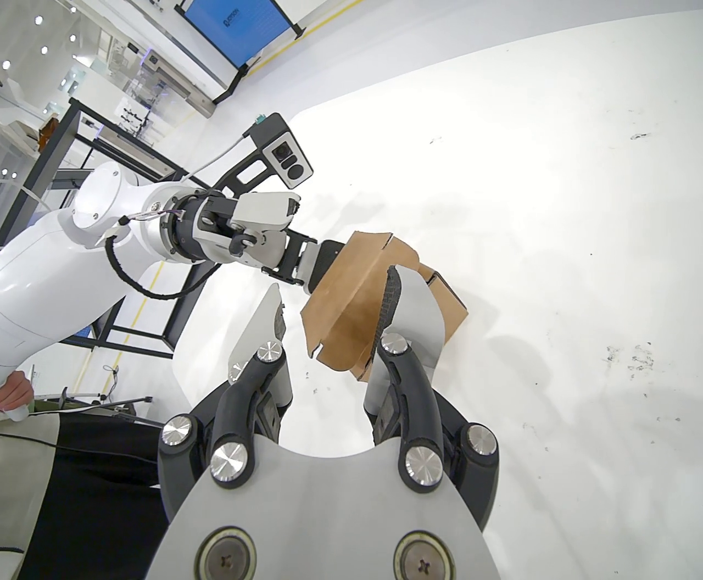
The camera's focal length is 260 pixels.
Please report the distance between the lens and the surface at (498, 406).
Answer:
17.6 cm from the camera.
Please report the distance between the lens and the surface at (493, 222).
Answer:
22.2 cm from the camera.
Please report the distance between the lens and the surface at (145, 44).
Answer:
256.1 cm from the camera.
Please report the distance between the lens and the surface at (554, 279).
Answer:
18.0 cm from the camera.
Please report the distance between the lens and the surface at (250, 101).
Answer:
243.0 cm from the camera.
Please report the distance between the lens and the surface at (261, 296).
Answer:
40.1 cm from the camera.
